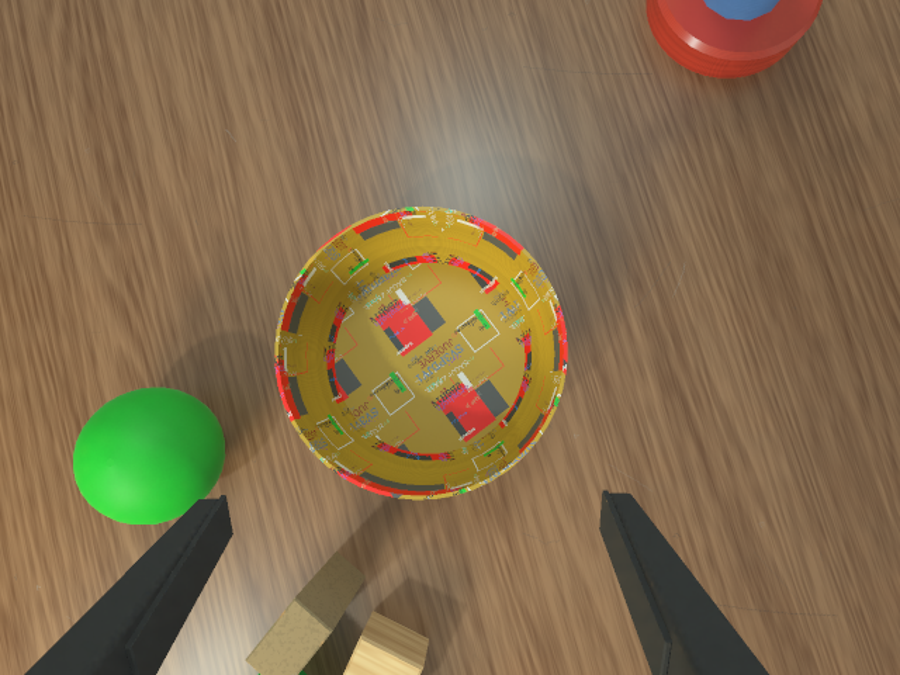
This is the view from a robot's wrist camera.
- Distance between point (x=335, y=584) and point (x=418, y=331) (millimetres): 133
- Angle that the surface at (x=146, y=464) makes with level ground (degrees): 25
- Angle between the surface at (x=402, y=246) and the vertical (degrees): 20
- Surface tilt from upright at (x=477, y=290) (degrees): 90
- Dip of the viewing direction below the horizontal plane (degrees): 84
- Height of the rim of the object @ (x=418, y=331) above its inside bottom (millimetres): 52
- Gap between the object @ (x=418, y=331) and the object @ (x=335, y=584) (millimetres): 49
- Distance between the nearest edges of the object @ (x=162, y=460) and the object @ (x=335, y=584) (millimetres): 67
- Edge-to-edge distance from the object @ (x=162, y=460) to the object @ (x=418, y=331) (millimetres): 45
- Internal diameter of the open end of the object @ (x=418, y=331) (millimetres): 130
